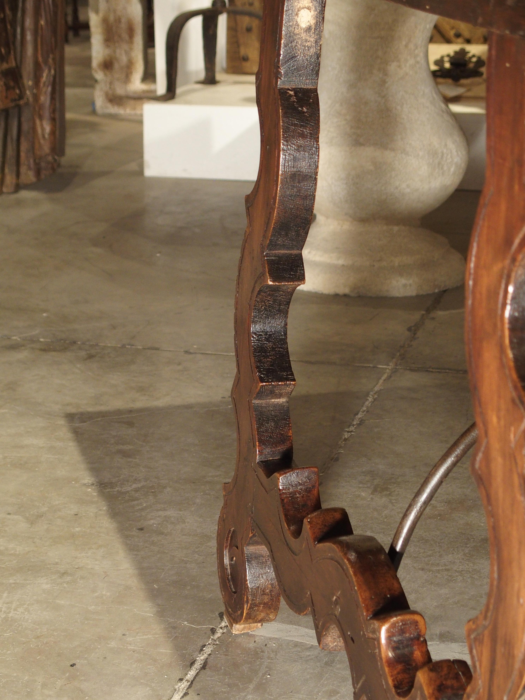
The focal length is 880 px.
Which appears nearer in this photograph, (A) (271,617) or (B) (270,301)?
(B) (270,301)

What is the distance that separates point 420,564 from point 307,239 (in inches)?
84.0

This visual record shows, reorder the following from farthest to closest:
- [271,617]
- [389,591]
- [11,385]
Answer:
[11,385] > [271,617] > [389,591]

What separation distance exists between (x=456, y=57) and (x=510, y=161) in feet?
16.4

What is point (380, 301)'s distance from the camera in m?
3.27

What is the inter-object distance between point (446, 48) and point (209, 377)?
443cm

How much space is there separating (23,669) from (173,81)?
4259 millimetres

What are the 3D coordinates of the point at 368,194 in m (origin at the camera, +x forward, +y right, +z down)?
(3.27, 0.39, -0.58)

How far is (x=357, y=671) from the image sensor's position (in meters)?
1.10

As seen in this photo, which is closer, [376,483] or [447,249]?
[376,483]

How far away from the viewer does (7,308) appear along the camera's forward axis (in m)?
3.09

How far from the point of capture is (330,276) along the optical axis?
3.32 metres

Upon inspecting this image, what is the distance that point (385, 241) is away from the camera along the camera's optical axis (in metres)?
3.36

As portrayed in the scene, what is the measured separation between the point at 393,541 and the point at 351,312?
79.5 inches

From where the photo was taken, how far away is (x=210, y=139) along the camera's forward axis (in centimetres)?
508

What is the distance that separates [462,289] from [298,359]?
1022 millimetres

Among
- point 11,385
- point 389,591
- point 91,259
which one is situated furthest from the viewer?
point 91,259

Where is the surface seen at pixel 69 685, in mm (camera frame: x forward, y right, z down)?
(1398, -306, 532)

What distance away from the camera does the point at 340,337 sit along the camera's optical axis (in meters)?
2.89

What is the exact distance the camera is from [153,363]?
2672mm

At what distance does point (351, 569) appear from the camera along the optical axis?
1077 mm

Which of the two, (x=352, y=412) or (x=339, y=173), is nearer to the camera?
(x=352, y=412)

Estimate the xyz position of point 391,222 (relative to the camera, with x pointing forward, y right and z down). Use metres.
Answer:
(3.41, 0.50, -0.50)
